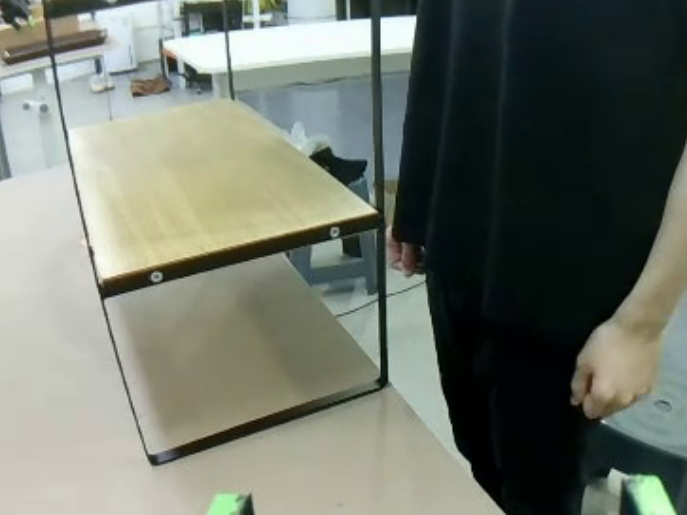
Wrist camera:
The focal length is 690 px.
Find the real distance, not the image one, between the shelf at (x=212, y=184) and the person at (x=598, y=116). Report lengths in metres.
0.337
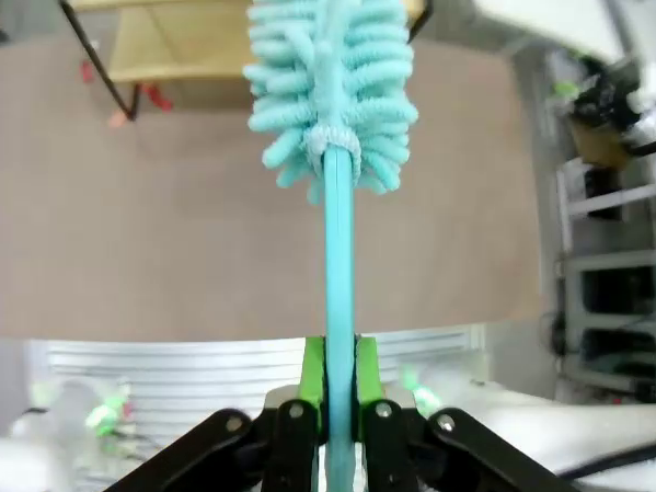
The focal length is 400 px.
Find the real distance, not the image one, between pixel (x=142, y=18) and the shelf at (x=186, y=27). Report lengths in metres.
0.077
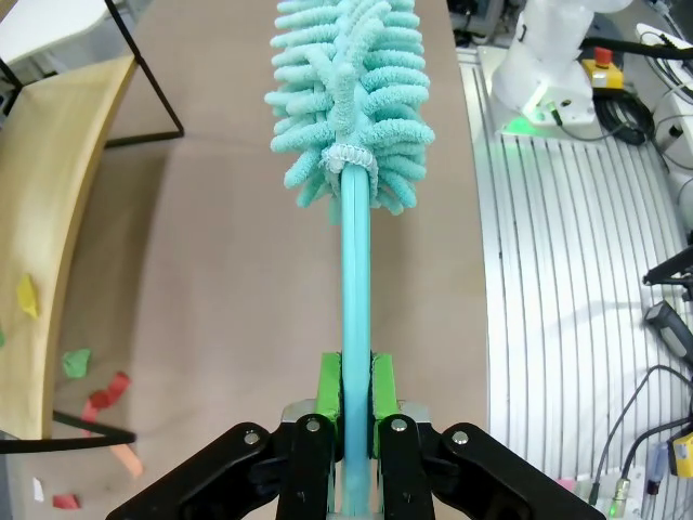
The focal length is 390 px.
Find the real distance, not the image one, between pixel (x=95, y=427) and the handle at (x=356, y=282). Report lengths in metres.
0.437
